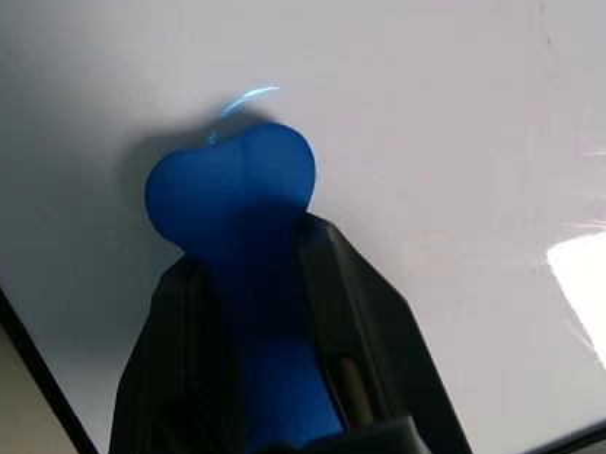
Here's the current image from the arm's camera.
For this image, determine the depth of the point at (262, 44).
A: 14.1 cm
B: 8.1 cm
A: 14.1 cm
I'd like to know which is nearer the camera: the point at (146, 413) or the point at (209, 48).
A: the point at (146, 413)
B: the point at (209, 48)
A: the point at (146, 413)
For the log: distance between the point at (146, 413) and the point at (200, 90)?
A: 8.3 cm
B: 5.4 cm
A: 8.3 cm
